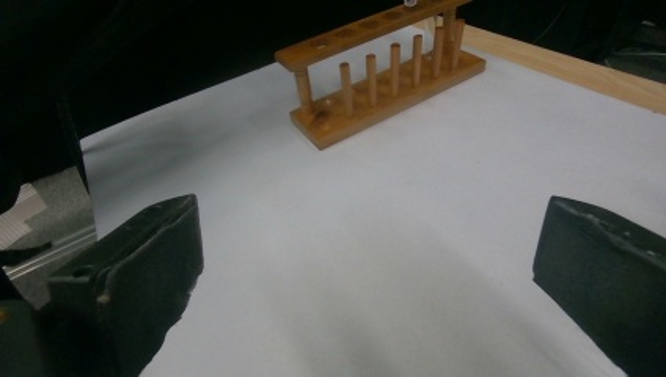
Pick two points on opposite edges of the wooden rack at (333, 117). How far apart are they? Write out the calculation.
Physical size ≈ 19.7 cm
Edge pixels: (301, 99), (461, 39)
Apparent size = sqrt((461 - 301)^2 + (99 - 39)^2) = 171 px
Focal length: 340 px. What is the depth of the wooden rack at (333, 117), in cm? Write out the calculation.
Distance = focal length * physical size / apparent size = 340 * 19.7 / 171 = 39.2 cm
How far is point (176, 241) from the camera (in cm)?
7.6
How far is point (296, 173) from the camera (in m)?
0.334
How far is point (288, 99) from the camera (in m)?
0.433
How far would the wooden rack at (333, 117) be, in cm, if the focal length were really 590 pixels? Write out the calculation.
Distance = focal length * physical size / apparent size = 590 * 19.7 / 171 = 68.0 cm
